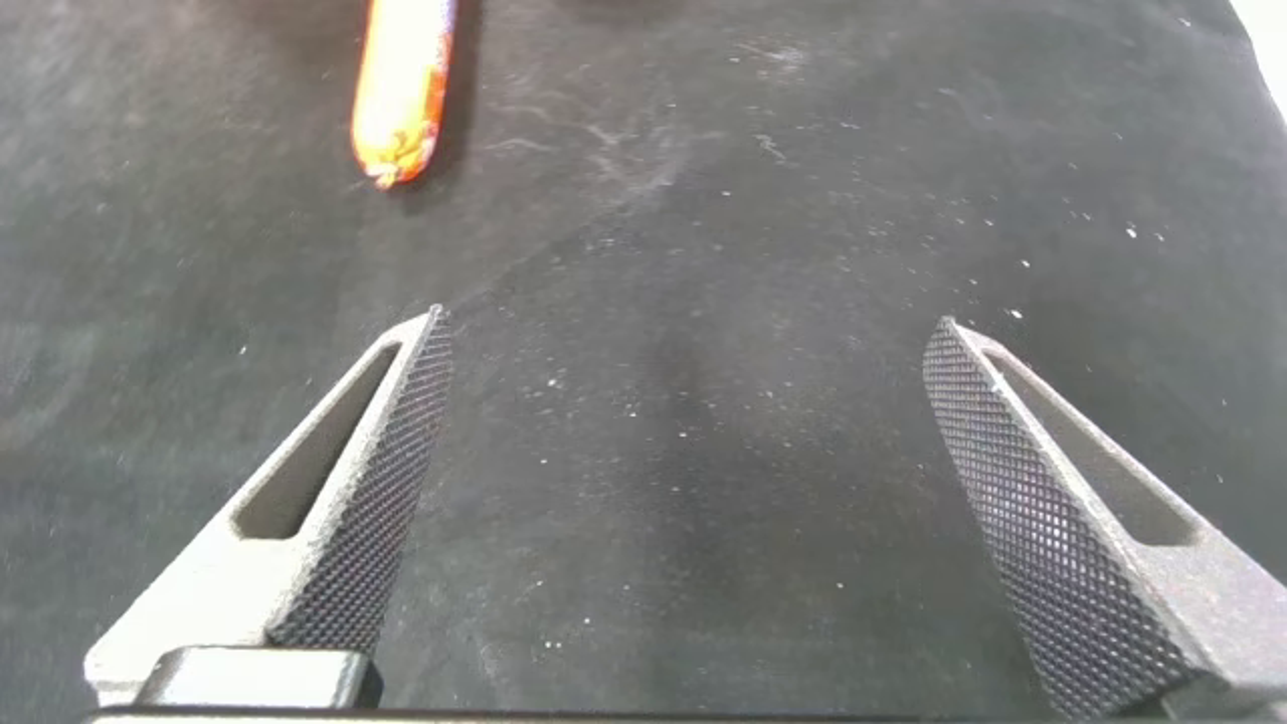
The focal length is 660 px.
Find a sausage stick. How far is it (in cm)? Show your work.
Position in the image: (403, 89)
Edges: (356, 85), (445, 98)
Span in the image = √((445 - 356)² + (98 - 85)²) = 90 px
True span ≈ 3.1 cm
Depth = focal length · true span / span in the image = 660 · 3.1 / 90 = 22.7 cm
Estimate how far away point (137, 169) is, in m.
0.246
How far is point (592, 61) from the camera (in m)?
0.264
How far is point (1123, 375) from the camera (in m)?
0.213
